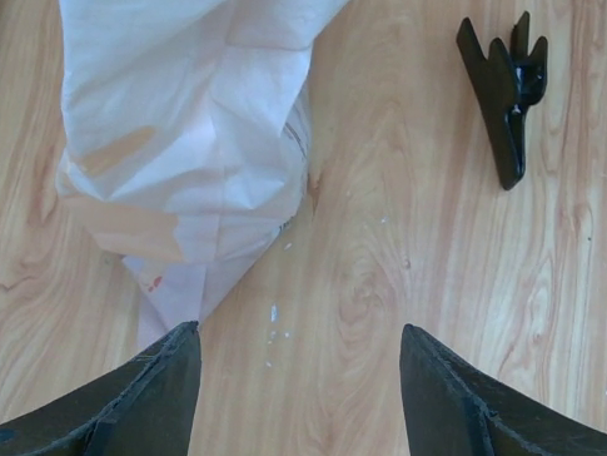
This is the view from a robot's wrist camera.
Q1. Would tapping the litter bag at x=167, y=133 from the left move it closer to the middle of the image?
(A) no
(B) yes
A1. (B) yes

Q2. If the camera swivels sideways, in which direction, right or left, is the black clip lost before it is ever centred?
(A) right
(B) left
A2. (B) left

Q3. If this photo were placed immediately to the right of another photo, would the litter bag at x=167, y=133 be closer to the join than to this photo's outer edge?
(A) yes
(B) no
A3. (A) yes

